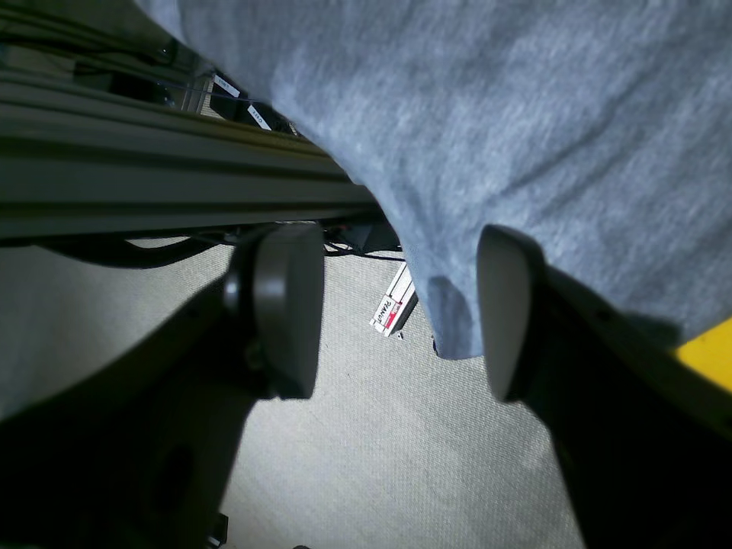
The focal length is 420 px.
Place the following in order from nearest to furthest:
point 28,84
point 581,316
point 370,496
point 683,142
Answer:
point 581,316, point 683,142, point 28,84, point 370,496

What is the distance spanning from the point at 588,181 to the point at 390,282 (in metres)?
0.944

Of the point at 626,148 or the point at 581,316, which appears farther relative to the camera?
the point at 626,148

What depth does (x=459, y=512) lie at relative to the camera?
3.695 ft

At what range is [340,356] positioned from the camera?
4.040 ft

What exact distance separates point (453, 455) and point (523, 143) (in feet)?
3.581

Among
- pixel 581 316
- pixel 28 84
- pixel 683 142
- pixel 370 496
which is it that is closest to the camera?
pixel 581 316

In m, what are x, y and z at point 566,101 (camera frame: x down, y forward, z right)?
(-0.072, 0.168, 0.084)

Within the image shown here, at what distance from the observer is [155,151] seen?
274 mm

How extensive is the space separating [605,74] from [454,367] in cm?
97.2

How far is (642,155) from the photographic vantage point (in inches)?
6.36

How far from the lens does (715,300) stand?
0.160 meters

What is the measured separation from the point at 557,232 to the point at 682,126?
6.1 centimetres

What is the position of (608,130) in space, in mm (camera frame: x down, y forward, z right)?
(-59, 165, 100)

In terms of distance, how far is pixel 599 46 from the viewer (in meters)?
0.161

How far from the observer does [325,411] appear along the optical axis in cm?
129.1

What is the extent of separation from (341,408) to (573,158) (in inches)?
46.91

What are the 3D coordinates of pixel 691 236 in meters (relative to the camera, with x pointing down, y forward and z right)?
(-0.015, 0.157, 0.130)

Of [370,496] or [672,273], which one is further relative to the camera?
[370,496]

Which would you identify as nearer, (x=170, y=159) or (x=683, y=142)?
(x=683, y=142)

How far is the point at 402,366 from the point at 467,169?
3.270 feet

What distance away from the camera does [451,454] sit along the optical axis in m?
1.111

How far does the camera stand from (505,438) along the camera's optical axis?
103.1 centimetres
